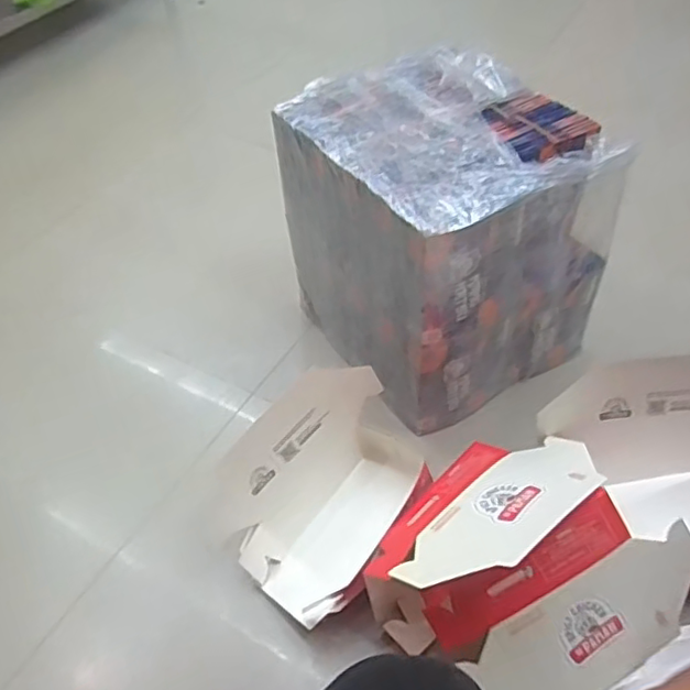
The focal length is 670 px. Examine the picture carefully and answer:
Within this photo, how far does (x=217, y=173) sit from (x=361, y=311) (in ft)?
3.856

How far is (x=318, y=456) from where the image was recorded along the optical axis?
36.86 inches

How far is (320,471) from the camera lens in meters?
0.940

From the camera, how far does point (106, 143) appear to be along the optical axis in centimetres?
198.2

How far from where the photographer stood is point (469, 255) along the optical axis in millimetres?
768

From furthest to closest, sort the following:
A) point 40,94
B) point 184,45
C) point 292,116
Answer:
point 184,45 > point 40,94 > point 292,116

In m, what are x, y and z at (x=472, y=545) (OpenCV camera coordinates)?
(0.126, 0.197, 0.656)

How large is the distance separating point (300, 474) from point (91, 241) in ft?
3.462

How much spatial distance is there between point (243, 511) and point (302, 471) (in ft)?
0.321

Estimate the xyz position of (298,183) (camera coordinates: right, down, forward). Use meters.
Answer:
(-0.066, -0.229, 0.949)

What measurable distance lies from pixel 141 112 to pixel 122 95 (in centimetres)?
8.9

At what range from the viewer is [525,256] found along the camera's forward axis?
835 millimetres

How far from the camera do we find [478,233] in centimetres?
75.3

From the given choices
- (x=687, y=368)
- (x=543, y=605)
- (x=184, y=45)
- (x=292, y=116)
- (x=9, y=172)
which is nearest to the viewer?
(x=543, y=605)

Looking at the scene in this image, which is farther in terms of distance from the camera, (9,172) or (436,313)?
(9,172)

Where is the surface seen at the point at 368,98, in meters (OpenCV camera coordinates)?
(0.032, -0.341, 0.928)

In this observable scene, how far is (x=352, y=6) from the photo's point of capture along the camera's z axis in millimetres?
2272

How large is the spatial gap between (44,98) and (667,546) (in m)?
2.031

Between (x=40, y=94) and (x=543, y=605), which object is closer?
(x=543, y=605)

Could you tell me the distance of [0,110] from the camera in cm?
191.5

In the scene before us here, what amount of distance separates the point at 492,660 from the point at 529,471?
204mm

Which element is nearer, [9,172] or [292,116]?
[292,116]

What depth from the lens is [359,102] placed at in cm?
92.4
